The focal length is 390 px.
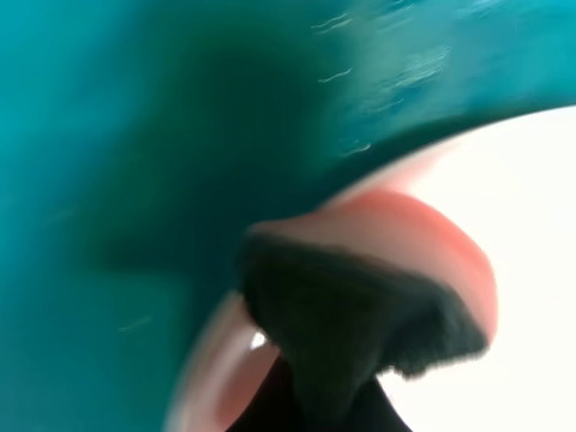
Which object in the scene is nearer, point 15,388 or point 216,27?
point 216,27

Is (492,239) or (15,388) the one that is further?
(15,388)

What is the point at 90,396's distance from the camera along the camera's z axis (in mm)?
114

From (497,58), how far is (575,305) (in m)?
0.068

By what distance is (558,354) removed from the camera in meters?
0.102

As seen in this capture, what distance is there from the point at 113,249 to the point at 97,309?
0.059ft

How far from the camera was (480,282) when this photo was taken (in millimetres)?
96

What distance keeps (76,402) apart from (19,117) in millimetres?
79

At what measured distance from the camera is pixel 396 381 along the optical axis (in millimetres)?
106

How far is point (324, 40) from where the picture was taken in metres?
0.085

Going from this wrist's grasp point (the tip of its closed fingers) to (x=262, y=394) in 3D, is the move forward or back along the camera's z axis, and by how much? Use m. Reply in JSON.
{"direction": "back", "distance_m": 0.029}

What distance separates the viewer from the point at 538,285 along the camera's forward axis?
0.316 ft

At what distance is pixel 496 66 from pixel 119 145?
8.7cm

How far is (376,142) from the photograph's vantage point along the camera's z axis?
8.8cm

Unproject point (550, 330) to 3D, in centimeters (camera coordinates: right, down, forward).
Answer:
(7.2, 3.1, 10.0)

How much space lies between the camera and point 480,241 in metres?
0.093

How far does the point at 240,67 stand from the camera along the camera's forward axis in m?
0.087

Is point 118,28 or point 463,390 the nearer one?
point 118,28

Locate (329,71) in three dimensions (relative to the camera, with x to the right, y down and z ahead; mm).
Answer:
(9, -32, 85)

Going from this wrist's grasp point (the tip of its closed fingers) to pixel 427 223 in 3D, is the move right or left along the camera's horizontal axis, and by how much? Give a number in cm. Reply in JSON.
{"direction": "right", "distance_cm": 2.7}

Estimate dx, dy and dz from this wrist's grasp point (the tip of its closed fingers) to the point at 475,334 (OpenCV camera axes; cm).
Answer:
(4.4, -0.2, 0.6)

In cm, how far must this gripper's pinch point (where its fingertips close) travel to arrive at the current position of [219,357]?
2.6

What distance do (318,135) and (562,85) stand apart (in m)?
0.056

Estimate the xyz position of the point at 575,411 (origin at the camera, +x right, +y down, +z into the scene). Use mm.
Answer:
(85, 58, 107)
